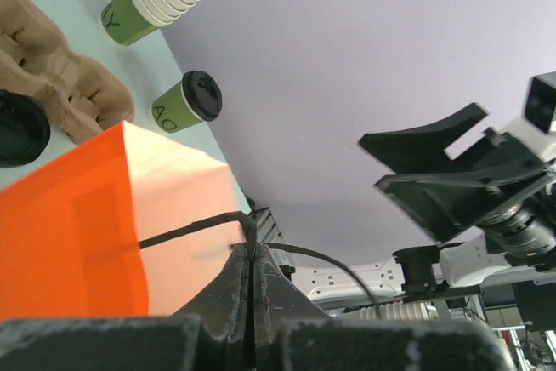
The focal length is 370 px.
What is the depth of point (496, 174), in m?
0.278
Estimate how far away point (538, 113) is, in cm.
30.2
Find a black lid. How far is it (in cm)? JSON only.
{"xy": [0, 123], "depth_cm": 41.2}
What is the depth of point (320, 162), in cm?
84.5
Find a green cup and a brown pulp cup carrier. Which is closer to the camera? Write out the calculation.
Green cup: pixel (187, 105), depth: about 60.3 cm
Brown pulp cup carrier: pixel (5, 38), depth: about 43.4 cm
Compare the depths: 43.4 < 60.3
Closer to the camera: brown pulp cup carrier
